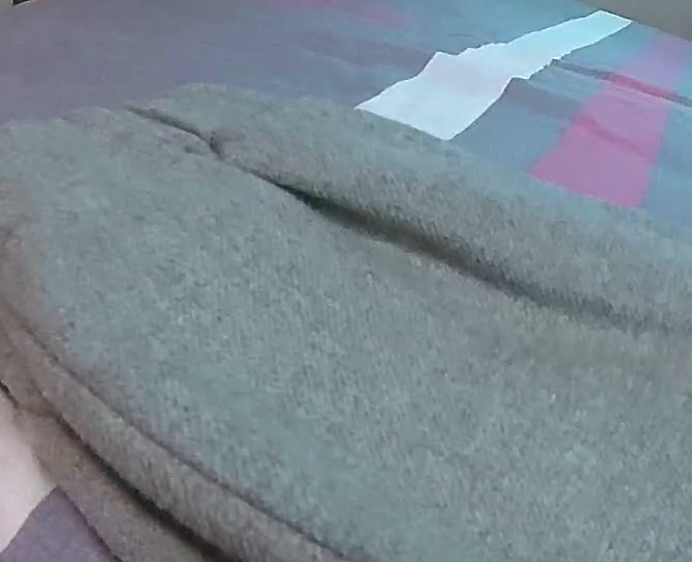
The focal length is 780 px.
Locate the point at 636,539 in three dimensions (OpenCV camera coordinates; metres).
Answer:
(0.056, 0.049, 0.133)

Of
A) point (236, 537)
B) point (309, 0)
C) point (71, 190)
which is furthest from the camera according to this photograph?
point (309, 0)

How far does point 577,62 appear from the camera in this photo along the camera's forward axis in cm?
60.6

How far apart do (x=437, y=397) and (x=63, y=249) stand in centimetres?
8.9

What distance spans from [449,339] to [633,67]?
57.4 centimetres

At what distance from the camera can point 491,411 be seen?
15.5cm

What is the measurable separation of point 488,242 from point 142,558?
0.392ft

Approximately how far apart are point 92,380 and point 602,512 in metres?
0.103

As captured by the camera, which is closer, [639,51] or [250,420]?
[250,420]

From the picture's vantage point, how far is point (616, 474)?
0.481 feet

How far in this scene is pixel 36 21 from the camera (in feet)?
1.551

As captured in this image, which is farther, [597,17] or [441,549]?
[597,17]

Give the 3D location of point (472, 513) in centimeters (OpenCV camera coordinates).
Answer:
(2.3, 4.2, 13.2)

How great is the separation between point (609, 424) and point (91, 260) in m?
0.120

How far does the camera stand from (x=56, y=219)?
170 mm

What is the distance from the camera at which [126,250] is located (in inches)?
6.66

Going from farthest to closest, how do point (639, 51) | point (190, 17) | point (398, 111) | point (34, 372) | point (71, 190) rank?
point (639, 51), point (190, 17), point (398, 111), point (71, 190), point (34, 372)

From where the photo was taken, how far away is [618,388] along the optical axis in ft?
0.553

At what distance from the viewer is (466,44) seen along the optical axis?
1.914ft

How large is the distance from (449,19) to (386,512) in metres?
0.613

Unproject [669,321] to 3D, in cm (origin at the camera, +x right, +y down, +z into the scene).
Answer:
(8.4, 0.9, 18.8)

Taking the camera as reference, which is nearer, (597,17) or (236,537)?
(236,537)

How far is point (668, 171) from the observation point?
387 mm
